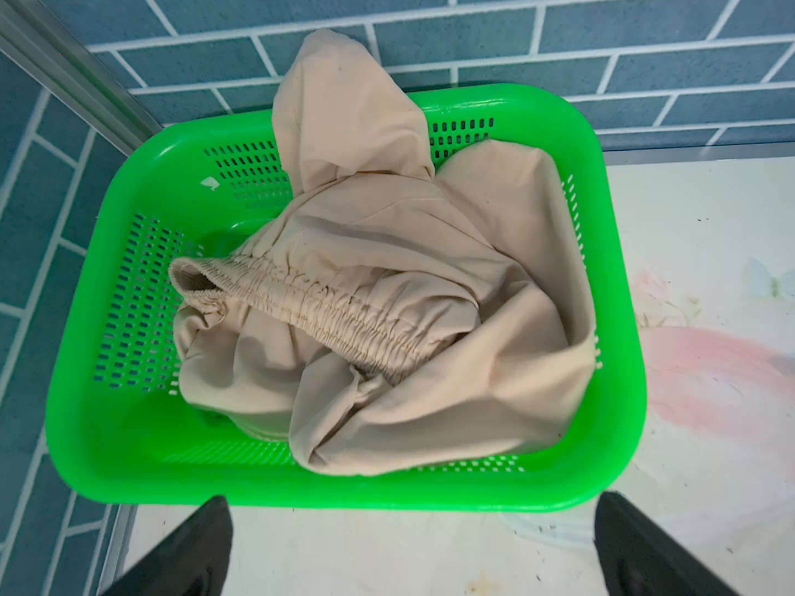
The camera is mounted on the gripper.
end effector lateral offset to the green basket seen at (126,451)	left by 7.8 inches
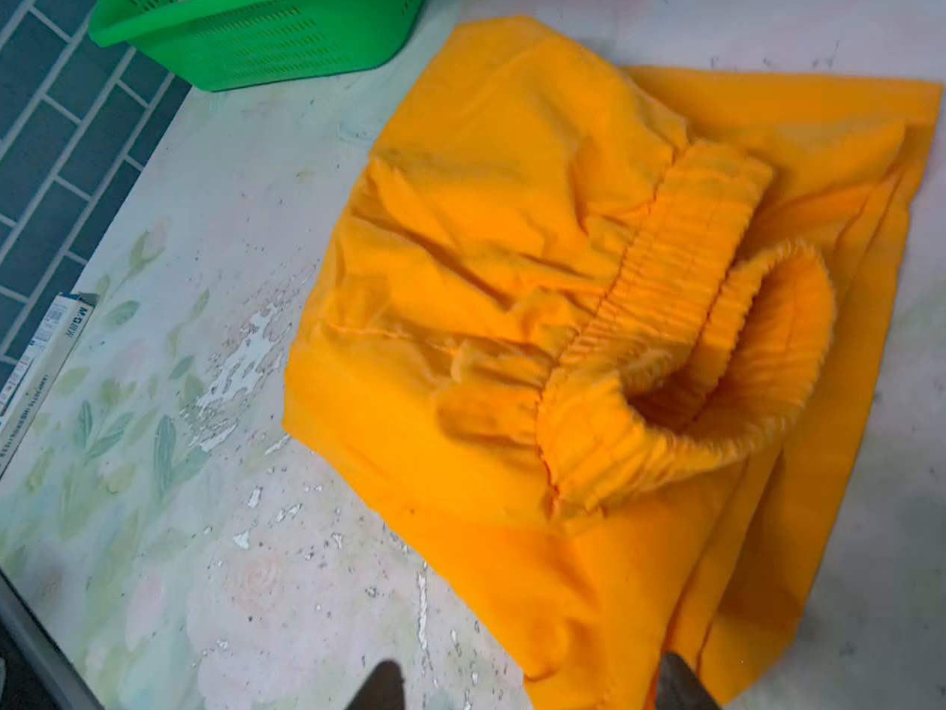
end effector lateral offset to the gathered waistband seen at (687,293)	right by 2.6 inches
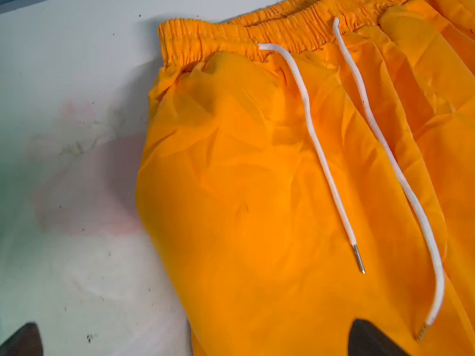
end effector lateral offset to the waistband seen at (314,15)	right by 4.7 inches
